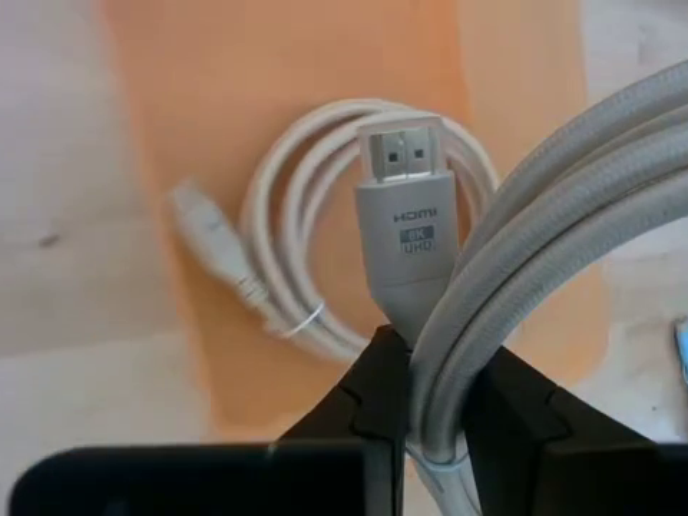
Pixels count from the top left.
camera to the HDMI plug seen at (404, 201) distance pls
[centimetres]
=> 9.7 centimetres.
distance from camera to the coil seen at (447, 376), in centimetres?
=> 8.2 centimetres.
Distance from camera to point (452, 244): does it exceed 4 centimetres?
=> Yes.
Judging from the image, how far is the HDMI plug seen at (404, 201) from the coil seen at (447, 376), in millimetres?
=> 37 millimetres.
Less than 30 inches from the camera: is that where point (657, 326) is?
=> Yes.
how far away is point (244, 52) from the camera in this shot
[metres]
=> 0.200 metres.
